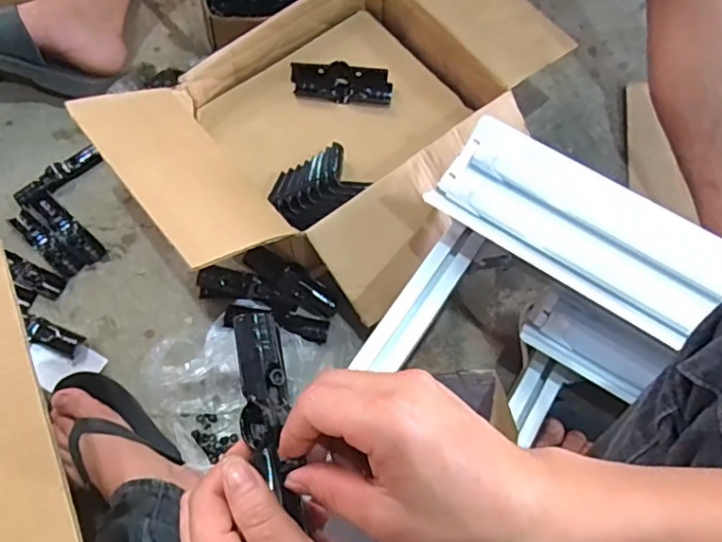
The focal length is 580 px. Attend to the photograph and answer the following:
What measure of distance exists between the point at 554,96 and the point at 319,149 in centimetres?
40.0

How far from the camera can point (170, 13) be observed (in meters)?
0.943

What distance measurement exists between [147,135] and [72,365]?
30.2cm

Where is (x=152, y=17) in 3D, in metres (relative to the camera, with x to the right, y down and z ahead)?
(-0.345, -0.419, 0.941)

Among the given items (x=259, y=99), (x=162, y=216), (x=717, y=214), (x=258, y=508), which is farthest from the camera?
(x=259, y=99)

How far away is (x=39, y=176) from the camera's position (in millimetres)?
807

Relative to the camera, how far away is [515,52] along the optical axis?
0.750 m

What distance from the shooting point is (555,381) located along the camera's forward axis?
26.40 inches

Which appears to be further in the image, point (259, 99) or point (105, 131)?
point (259, 99)

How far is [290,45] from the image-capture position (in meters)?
0.811

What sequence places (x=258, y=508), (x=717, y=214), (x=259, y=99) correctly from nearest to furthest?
(x=258, y=508)
(x=717, y=214)
(x=259, y=99)

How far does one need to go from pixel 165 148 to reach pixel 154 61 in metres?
0.337

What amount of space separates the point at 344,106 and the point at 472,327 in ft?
1.091

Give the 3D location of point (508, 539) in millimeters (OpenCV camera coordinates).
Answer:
(63, 116, 254)

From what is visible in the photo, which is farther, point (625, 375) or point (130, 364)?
point (130, 364)

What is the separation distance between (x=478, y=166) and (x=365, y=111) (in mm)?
227

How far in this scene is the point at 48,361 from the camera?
703mm

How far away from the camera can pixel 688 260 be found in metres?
0.555

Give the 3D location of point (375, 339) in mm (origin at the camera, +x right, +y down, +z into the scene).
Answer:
(14, 69, 586)

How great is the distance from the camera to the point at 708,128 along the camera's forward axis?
70.1 cm

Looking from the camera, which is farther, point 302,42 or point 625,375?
point 302,42

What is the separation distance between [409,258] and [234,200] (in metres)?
0.211

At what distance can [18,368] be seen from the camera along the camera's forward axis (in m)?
0.414
